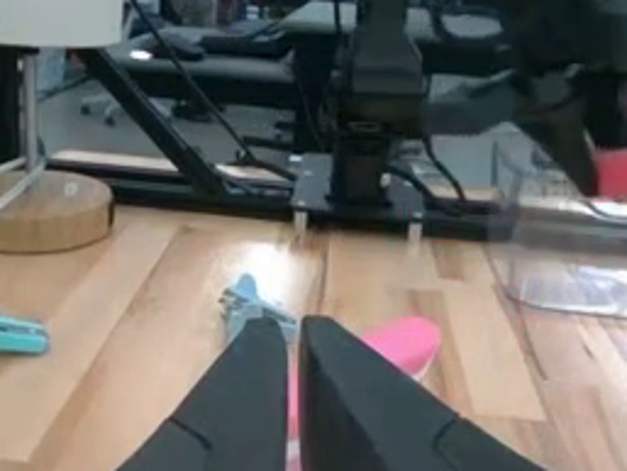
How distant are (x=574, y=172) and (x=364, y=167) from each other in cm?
28.2

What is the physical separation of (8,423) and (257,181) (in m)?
0.448

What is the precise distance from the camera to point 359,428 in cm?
7.5

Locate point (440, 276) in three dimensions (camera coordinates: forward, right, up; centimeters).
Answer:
(67.5, 10.2, -3.4)

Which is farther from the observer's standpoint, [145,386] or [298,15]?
[298,15]

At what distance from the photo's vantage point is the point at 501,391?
50.6 centimetres

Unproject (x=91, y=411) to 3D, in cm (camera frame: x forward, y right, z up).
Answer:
(43.1, -12.4, -9.8)

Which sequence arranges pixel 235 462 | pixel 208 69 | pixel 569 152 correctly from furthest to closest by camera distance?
pixel 208 69
pixel 569 152
pixel 235 462

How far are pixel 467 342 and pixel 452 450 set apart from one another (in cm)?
50.4

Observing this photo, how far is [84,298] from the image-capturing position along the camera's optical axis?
0.563 metres

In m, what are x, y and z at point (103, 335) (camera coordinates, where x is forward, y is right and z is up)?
(0.515, -0.140, -0.066)

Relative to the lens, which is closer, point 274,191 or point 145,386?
point 145,386

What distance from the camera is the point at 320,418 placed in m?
0.088

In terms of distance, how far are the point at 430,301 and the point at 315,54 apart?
730mm

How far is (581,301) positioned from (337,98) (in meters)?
0.274

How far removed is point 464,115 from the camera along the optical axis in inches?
18.14

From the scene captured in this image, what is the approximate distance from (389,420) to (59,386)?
41.3 centimetres

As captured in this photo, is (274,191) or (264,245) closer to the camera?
(264,245)

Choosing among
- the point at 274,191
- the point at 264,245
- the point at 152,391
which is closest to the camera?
the point at 152,391

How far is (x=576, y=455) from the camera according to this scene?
449mm

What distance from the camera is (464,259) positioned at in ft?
2.359

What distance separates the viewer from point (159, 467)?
0.064 metres

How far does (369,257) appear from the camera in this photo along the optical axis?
70.3cm
